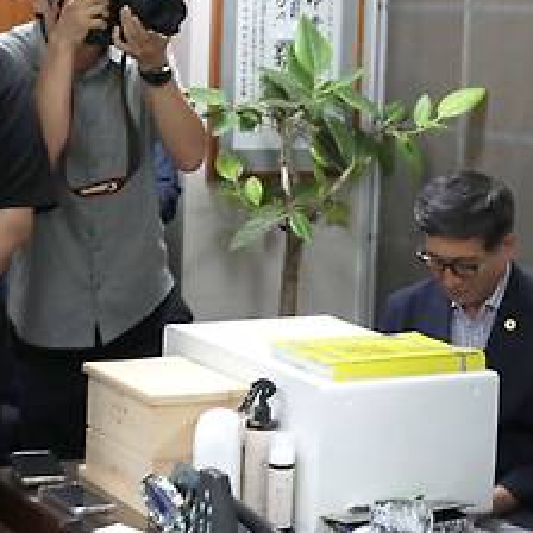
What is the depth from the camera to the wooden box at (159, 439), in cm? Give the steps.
Opposite edges: (86, 391), (247, 391)
Physical span parallel to the image plane ≈ 22.3 cm
Apparent span = 247 - 86 = 161 px
Focal length ≈ 1490 px
Distance = focal length * physical span / apparent span = 1490 * 22.3 / 161 = 206.4 cm
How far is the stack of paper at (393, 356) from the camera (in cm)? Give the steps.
Opposite edges: (284, 360), (477, 349)
Physical span parallel to the image plane ≈ 26.1 cm
Apparent span = sqrt((477 - 284)^2 + (360 - 349)^2) = 193 px
Distance = focal length * physical span / apparent span = 1490 * 26.1 / 193 = 201.5 cm
